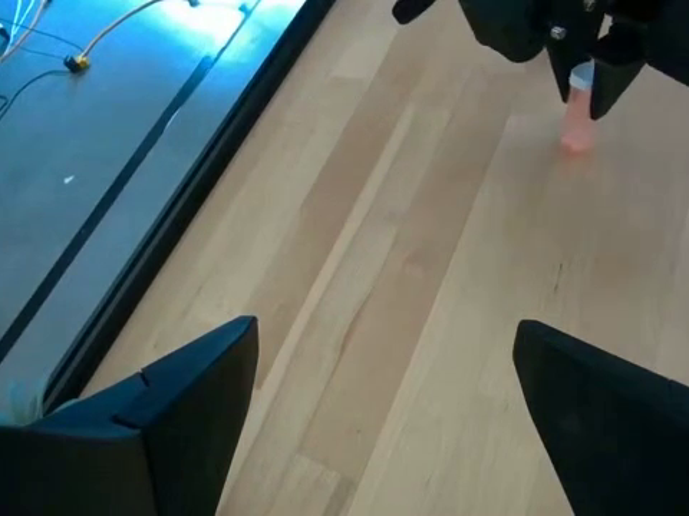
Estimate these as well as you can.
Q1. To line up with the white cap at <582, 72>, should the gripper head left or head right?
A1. Right

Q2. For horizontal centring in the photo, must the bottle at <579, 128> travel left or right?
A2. Left

